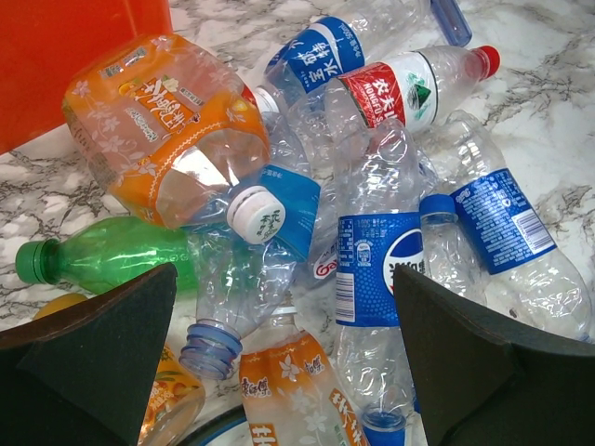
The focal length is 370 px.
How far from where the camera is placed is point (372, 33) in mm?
393

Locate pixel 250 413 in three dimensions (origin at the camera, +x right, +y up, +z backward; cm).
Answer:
(-3.2, -11.9, -23.2)

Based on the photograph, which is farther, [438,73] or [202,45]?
[202,45]

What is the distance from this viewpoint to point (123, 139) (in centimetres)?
23.7

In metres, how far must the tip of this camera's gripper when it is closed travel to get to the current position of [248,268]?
0.083

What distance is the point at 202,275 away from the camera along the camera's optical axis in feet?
0.744

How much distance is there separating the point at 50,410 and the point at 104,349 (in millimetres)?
21

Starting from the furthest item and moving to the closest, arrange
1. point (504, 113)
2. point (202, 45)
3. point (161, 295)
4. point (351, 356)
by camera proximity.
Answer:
point (504, 113) → point (202, 45) → point (351, 356) → point (161, 295)

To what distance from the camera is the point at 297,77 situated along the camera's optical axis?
0.306 metres

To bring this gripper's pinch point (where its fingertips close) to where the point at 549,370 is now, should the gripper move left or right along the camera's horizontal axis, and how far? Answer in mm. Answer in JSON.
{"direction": "right", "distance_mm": 46}

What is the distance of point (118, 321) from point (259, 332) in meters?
0.149

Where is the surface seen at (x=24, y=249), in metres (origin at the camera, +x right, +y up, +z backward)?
(-0.186, -0.015, -0.242)

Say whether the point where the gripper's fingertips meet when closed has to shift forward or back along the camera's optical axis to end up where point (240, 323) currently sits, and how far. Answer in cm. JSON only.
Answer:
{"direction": "forward", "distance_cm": 6.6}

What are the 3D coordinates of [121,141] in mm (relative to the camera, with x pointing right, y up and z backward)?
(-117, 56, -236)

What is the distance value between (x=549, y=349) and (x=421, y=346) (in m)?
0.054

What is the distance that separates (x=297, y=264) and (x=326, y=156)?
95 mm

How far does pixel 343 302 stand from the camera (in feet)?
0.820

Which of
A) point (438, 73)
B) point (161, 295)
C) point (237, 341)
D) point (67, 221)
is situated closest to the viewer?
point (161, 295)

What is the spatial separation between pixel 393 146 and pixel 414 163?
24mm

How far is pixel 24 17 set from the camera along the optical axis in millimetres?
227

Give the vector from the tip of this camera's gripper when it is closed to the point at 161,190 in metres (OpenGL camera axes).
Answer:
(-0.073, 0.040, -0.060)

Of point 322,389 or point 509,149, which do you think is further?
point 509,149

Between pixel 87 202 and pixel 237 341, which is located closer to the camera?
pixel 237 341

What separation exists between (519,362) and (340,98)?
0.256 meters

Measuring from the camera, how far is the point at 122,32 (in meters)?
0.281

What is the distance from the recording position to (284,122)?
289 millimetres

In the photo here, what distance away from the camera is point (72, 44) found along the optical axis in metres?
0.261
